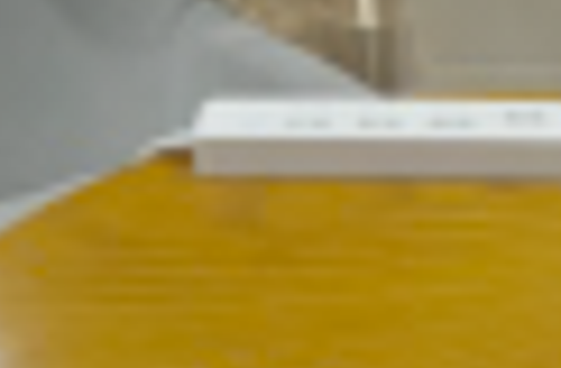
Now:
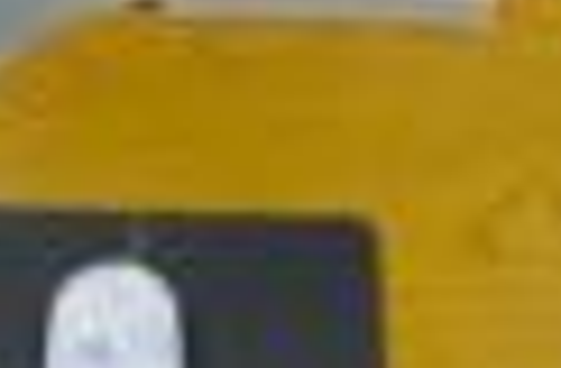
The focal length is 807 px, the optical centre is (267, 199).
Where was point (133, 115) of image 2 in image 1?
[159, 302]
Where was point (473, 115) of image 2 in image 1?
out of view
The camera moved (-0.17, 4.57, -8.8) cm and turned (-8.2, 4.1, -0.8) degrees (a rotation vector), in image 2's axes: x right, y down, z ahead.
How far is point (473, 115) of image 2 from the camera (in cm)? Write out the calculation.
In image 1: out of view, so can't triangulate
Depth ≈ 49.1 cm
